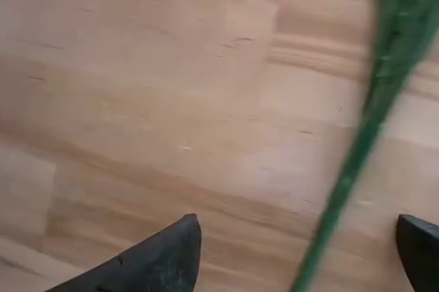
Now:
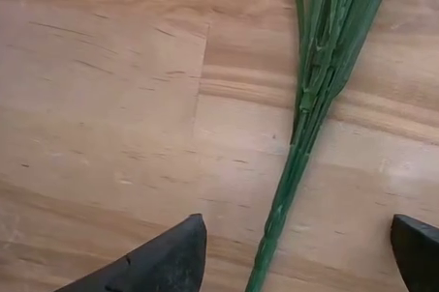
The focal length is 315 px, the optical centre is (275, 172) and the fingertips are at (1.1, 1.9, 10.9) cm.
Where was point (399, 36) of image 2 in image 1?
out of view
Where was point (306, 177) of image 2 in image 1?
[374, 151]
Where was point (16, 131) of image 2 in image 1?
[84, 93]
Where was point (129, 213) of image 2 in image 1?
[188, 179]
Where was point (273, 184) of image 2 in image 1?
[338, 157]
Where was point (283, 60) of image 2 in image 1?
[358, 30]
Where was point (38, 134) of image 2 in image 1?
[104, 98]
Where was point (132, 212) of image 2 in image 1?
[191, 178]
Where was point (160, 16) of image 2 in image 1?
out of view
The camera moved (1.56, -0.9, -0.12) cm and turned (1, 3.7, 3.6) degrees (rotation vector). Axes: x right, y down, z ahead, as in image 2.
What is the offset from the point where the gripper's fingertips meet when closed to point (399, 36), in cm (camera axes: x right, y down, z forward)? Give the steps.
In image 1: out of view, so can't triangulate
Depth by eye ≈ 10.5 cm
Right of the camera = (x - centre x) · depth / focal length = (399 - 275) · 10.5 / 315 = 4.1 cm
Down from the camera = (y - centre y) · depth / focal length = (36 - 172) · 10.5 / 315 = -4.5 cm
Offset = (right, down, depth) - fingertips = (4.1, -4.5, 10.5) - (1.1, 1.9, 10.9) = (3.0, -6.4, -0.4) cm
Is that point where the fingertips would close? no
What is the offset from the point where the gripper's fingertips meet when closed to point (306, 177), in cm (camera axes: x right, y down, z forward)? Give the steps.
In image 1: (374, 151)
Lens distortion: small
With the camera's turn undone = (374, 151) rotated by (-1, -3.7, -3.6) degrees = (351, 151)
Disparity in x = 351 - 306 = 45 px
Pixels from centre = 351 - 275 = 76 px
Depth = (focal length · move right - pixels from centre · move ahead) / disparity = (315 · 1.56 - 76 · (-0.12)) / 45 = (491.4 - (-9.12)) / 45 = 500.52 / 45 = 11.1 cm
Right of the camera = (x - centre x) · depth / focal length = (306 - 275) · 11.1 / 315 = 1.1 cm
Down from the camera = (y - centre y) · depth / focal length = (177 - 172) · 11.1 / 315 = 0.2 cm
Offset = (right, down, depth) - fingertips = (1.1, 0.2, 11.1) - (1.1, 1.9, 10.9) = (0.0, -1.7, 0.2) cm
Is that point where the fingertips would close? maybe
